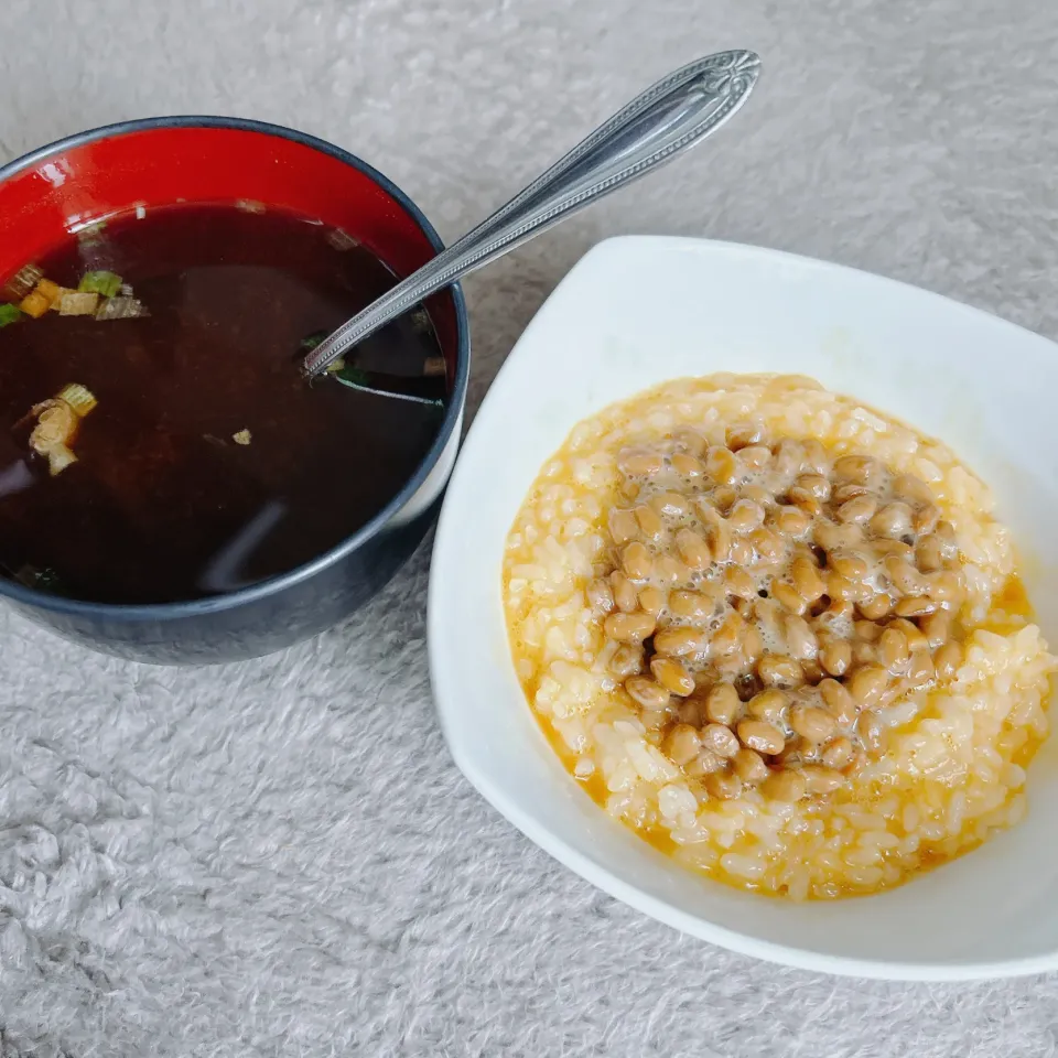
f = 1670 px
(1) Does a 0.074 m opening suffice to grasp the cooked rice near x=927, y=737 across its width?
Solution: no
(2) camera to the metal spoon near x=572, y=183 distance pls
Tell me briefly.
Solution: About 0.343 m.
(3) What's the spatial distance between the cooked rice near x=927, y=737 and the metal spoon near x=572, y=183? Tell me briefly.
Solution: Best guess: 0.141 m.
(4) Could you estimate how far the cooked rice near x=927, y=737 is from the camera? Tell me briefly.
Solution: That's 0.362 m.
